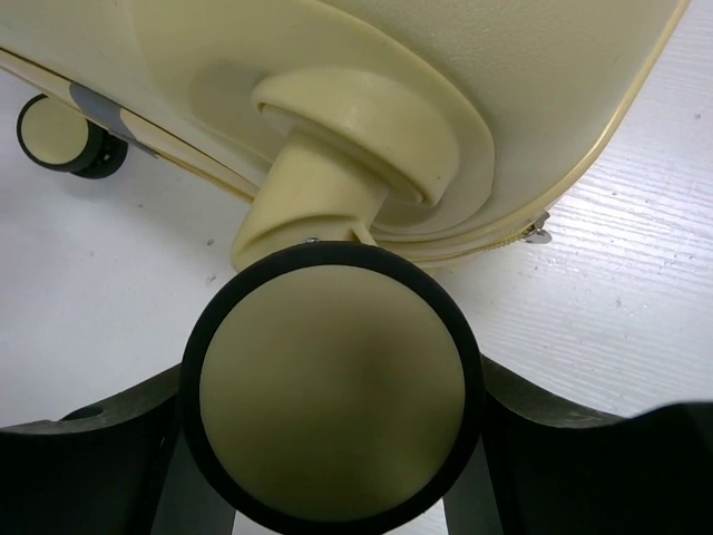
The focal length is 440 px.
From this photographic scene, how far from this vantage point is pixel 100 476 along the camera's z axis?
5.6cm

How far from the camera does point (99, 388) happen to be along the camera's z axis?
33.5cm

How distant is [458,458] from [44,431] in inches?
2.49

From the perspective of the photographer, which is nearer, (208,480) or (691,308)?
(208,480)

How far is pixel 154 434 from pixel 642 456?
6.5 cm

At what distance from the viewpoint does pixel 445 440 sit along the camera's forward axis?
0.255 ft

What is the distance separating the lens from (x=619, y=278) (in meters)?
0.257

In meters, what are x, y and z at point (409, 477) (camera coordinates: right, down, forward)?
(0.009, 0.036, 0.077)

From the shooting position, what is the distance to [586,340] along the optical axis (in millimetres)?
258

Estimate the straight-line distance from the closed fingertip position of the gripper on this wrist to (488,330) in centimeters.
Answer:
15.1

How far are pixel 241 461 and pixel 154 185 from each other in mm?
315

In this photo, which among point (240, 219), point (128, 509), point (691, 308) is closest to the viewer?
point (128, 509)

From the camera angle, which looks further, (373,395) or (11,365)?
(11,365)

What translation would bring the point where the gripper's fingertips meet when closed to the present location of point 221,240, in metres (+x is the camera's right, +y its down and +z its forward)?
(-0.096, -0.042, 0.173)

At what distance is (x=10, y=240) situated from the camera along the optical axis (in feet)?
1.212

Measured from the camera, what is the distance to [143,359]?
329 millimetres

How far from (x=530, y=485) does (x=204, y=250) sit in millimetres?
304

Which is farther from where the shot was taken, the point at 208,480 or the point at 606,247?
the point at 606,247

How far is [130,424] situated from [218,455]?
17 millimetres

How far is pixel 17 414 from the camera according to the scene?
350mm

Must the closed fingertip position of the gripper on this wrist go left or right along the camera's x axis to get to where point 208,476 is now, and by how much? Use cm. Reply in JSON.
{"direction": "left", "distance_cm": 2.1}

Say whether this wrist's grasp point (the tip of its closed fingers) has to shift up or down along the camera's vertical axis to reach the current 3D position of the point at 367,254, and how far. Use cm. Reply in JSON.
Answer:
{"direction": "up", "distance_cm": 2.2}

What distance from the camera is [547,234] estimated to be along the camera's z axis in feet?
0.837

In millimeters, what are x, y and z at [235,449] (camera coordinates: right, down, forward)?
(-21, 31, 75)

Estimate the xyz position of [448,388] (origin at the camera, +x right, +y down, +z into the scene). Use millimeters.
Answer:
(16, 21, 78)

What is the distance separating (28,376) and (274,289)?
0.381m

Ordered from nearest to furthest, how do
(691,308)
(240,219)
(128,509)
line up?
(128,509) < (691,308) < (240,219)
